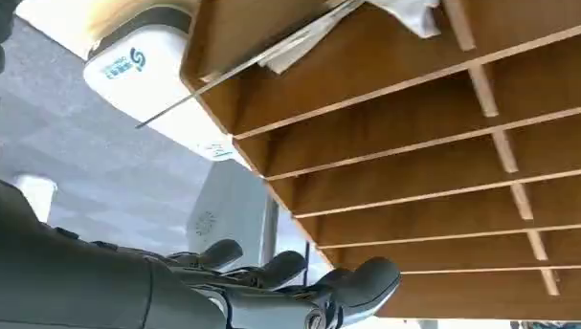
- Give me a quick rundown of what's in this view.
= A dark, multi-fingered robot hand reaches in from the lower left, near a brown wooden shelf unit with several compartments. A thin strip and some white crumpled material stick out of one compartment. A white container with a blue logo and a grey floor are visible on the left.
- So how much further back is the surface at 433,190 than the surface at 555,15, then? Use mm. A rough figure will do. Leave out the unit.
= 50
- Which one is more in the foreground, the surface at 505,14 or the surface at 291,187?
= surface at 505,14
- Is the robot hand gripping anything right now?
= No, the hand doesn't appear to be holding anything.
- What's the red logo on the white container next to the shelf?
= The logo on the white container is blue, not red.
- From this vantage point, how far off is the rack at 441,181? Use mm. A rough figure will do. Leave out the unit.
= 163
